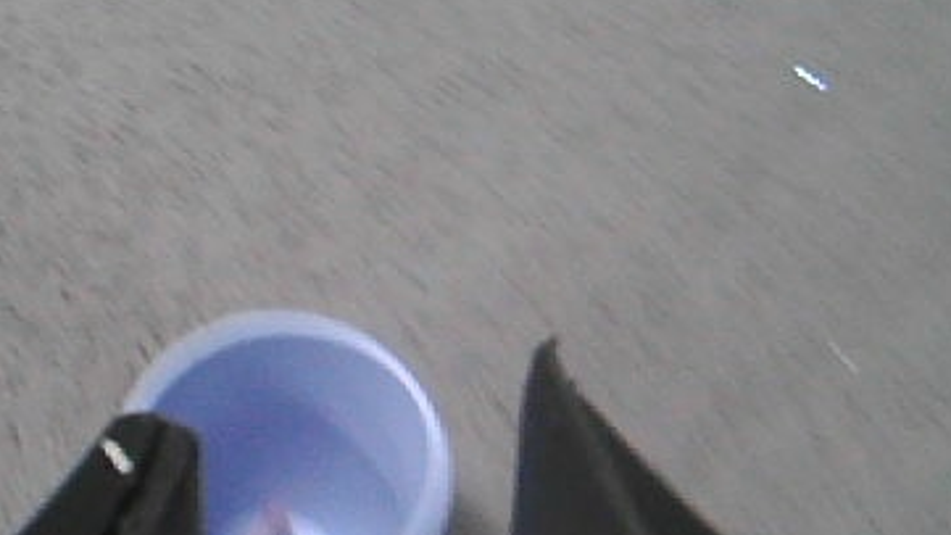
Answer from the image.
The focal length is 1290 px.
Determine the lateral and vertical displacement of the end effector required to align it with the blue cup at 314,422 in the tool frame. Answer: left: 0.008 m, then down: 0.121 m
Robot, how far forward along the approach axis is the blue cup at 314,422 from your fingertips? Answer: 0.202 m
